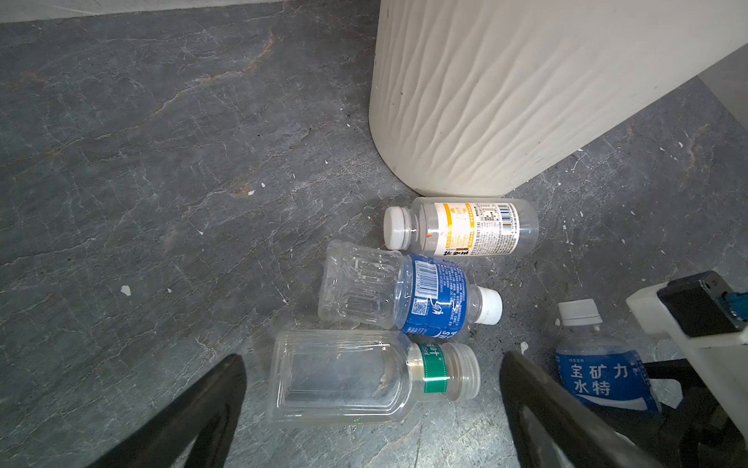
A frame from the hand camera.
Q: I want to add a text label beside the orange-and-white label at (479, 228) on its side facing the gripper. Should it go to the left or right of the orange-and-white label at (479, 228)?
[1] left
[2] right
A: 1
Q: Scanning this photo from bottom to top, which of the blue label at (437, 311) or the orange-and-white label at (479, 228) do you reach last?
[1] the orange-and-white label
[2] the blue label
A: 1
